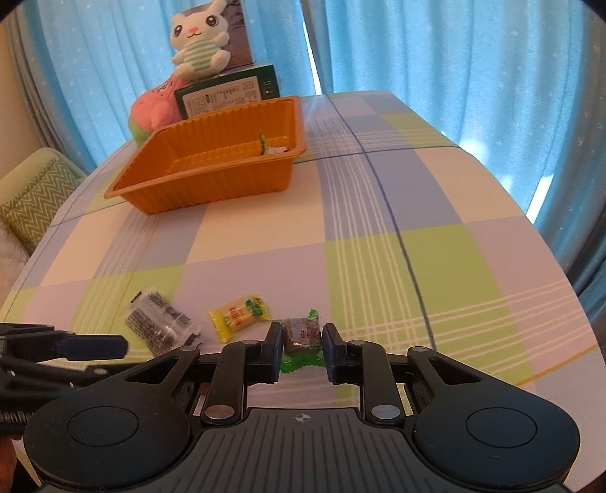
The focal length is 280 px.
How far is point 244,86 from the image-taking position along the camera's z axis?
1.478 ft

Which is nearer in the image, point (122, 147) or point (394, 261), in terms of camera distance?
point (394, 261)

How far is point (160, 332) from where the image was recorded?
19.9 centimetres

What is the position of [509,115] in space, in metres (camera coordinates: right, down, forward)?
(0.609, -0.431, 0.585)

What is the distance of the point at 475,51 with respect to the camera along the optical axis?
19.65 inches

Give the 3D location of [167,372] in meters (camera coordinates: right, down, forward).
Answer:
(-0.042, 0.035, 0.077)

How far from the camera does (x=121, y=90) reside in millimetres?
798

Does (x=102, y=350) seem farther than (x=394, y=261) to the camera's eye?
No

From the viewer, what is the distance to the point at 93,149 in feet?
3.477

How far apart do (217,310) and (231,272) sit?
50 mm

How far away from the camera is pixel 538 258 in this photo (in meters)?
0.212

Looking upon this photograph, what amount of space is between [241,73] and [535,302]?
55.5 cm

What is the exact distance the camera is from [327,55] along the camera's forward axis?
0.611 metres

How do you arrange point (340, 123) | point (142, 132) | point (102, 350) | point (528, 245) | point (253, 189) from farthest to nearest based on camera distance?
point (142, 132), point (340, 123), point (253, 189), point (528, 245), point (102, 350)

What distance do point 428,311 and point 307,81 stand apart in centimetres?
71.4

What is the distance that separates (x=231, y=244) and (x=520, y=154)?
0.875 m

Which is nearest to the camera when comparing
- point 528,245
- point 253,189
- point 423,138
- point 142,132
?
point 528,245

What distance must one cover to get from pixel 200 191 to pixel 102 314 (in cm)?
18.7

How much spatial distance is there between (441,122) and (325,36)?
409 millimetres

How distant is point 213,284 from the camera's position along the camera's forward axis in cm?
25.6

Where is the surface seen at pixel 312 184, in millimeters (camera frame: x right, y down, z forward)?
(13, -97, 345)

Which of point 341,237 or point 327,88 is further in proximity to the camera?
point 327,88

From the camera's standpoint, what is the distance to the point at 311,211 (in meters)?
0.308
